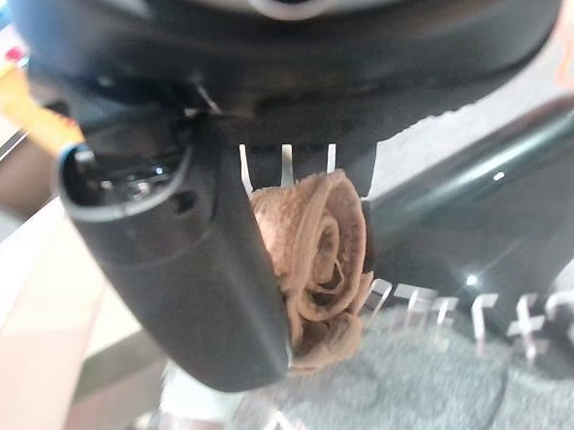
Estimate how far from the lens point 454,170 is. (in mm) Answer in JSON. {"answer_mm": 156}
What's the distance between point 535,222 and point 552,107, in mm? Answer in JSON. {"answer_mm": 66}
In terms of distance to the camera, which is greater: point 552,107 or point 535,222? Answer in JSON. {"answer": "point 552,107"}
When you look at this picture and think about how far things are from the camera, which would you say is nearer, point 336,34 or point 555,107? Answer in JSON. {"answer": "point 336,34"}
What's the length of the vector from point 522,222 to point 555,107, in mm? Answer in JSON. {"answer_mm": 68}
